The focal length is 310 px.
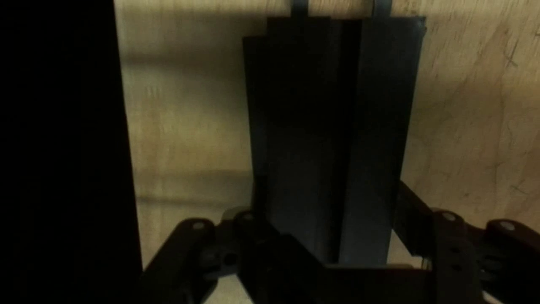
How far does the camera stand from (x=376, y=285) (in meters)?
0.088

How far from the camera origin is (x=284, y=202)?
0.154 meters

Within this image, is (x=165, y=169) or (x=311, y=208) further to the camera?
(x=165, y=169)

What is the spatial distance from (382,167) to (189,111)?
0.341ft

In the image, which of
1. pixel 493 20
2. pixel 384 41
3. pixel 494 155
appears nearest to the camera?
pixel 384 41

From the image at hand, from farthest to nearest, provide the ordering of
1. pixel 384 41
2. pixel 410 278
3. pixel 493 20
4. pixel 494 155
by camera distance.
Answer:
pixel 494 155 → pixel 493 20 → pixel 384 41 → pixel 410 278

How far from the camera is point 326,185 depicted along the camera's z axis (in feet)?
0.497

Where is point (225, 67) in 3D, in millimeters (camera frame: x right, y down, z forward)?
(-23, -44, 159)

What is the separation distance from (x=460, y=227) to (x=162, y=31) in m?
0.157

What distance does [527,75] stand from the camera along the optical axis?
0.517ft

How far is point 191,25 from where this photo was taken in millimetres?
152

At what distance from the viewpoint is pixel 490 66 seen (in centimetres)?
15.6

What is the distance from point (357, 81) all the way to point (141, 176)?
134 mm

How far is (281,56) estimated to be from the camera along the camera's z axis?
0.131 meters

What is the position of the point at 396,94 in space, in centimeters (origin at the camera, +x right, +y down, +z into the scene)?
(5.5, -2.6, 13.5)

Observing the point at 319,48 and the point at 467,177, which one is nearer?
the point at 319,48

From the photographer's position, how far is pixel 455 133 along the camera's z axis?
0.554 feet

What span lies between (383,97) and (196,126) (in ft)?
0.321

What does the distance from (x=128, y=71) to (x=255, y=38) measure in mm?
72

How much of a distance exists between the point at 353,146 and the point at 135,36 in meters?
0.120

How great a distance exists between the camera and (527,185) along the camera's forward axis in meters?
0.178

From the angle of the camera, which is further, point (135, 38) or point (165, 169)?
point (165, 169)

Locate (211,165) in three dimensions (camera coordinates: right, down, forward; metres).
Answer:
(-0.035, 0.007, 0.181)
